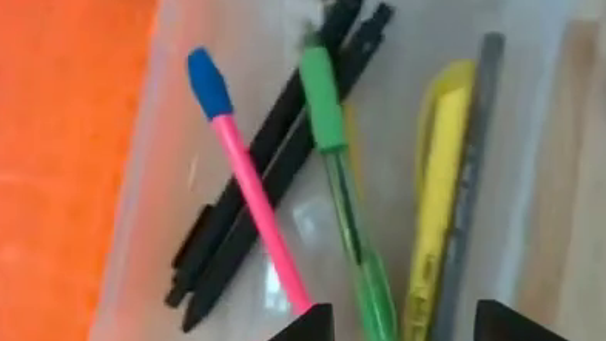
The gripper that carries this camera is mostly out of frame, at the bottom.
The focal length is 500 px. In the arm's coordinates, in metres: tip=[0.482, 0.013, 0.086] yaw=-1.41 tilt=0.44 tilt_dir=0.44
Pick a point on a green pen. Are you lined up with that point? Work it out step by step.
Green pen: pixel (369, 278)
Where the gripper would land: (420, 307)
Error right in the picture ≈ -0.018 m
Error up in the picture ≈ 0.011 m
Picture right, in the arm's axes = (cos(yaw), sin(yaw)) = (cos(-1.41), sin(-1.41)) = (0.160, -0.987)
Picture up, in the arm's axes = (-sin(yaw), cos(yaw)) = (0.987, 0.160)
Move = error right * picture right + error up * picture up = -0.018 * (0.160, -0.987) + 0.011 * (0.987, 0.160) = (0.008, 0.020) m
Goal = tip + move = (0.482, 0.013) + (0.008, 0.020) = (0.490, 0.033) m
Length of the move = sqrt(0.008^2 + 0.020^2) = 0.022 m
Lined up (within 0.02 m)? 0.022 >= 0.02, so no
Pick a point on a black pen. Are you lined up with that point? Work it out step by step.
Black pen: pixel (366, 42)
Where the gripper would land: (420, 307)
Error right in the picture ≈ -0.017 m
Error up in the picture ≈ 0.094 m
Picture right, in the arm's axes = (cos(yaw), sin(yaw)) = (cos(-1.41), sin(-1.41)) = (0.160, -0.987)
Picture up, in the arm's axes = (-sin(yaw), cos(yaw)) = (0.987, 0.160)
Move = error right * picture right + error up * picture up = -0.017 * (0.160, -0.987) + 0.094 * (0.987, 0.160) = (0.090, 0.032) m
Goal = tip + move = (0.482, 0.013) + (0.090, 0.032) = (0.572, 0.045) m
Length of the move = sqrt(0.090^2 + 0.032^2) = 0.096 m
Lined up (within 0.02 m)? 0.096 >= 0.02, so no
